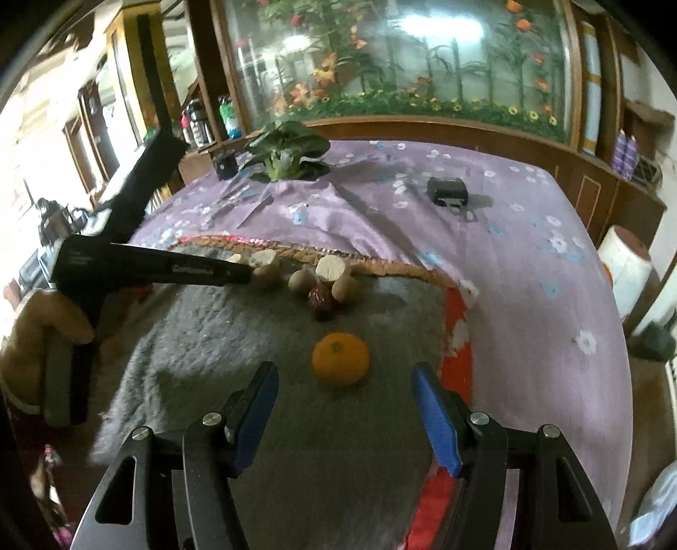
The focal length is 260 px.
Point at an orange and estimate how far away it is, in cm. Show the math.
Position in the image: (341, 357)
Edges: (311, 359), (370, 359)
Apparent size = 370 - 311 = 59 px
Physical size ≈ 3.4 cm
Depth = focal length × physical size / apparent size = 260 × 3.4 / 59 = 15.0 cm
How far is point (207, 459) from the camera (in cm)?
5.1
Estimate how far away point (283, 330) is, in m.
0.19
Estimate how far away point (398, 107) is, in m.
0.96
